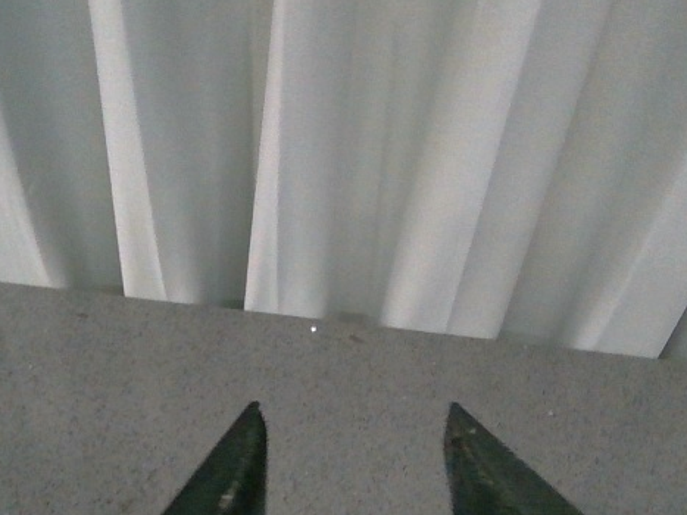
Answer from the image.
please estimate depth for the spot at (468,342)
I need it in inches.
about 23.5 inches

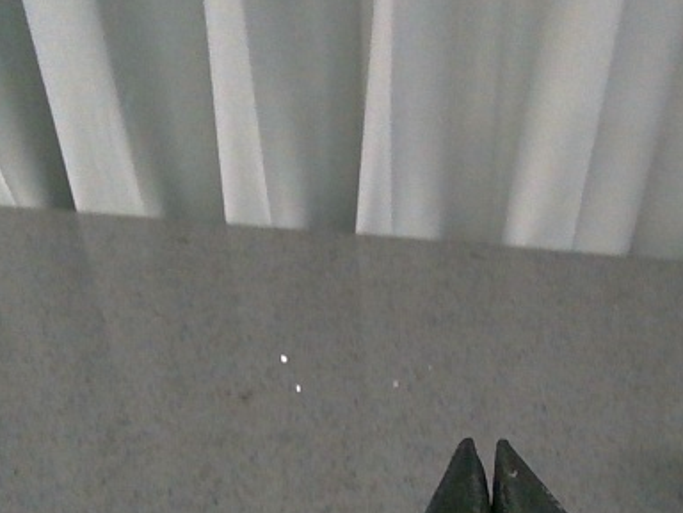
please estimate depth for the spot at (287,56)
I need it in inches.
about 24.6 inches

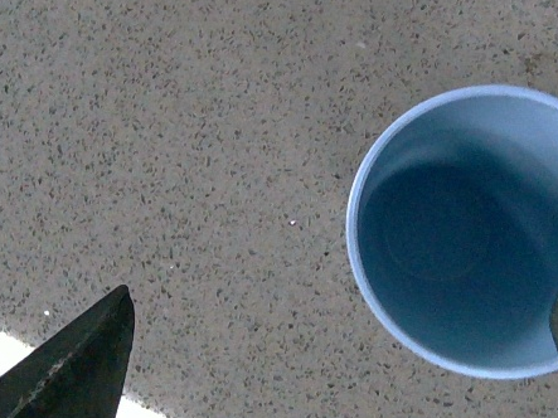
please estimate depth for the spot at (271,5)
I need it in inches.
about 9.9 inches

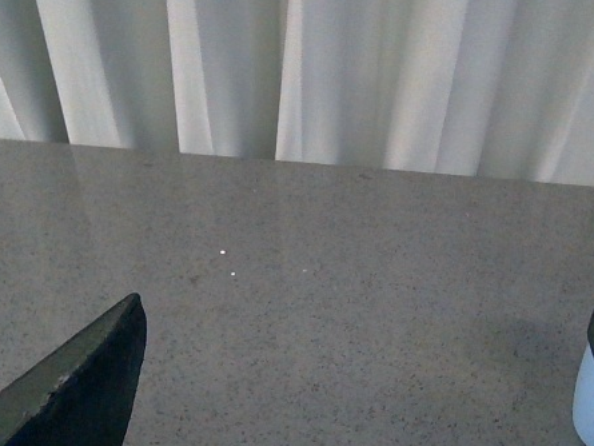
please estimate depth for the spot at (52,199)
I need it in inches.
about 24.5 inches

